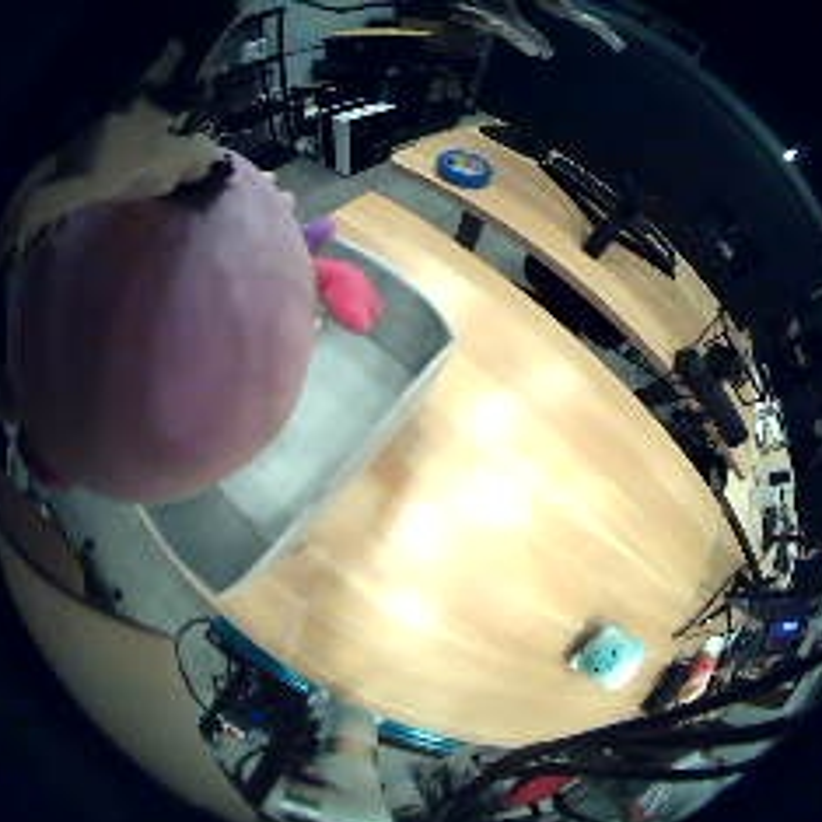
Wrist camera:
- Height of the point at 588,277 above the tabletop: 6 centimeters
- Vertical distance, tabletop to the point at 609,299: 6 centimeters
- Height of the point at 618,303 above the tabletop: 6 centimeters
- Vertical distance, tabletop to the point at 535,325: 0 centimeters
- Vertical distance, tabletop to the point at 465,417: 0 centimeters
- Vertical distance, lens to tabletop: 37 centimeters
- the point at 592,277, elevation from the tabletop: 6 centimeters
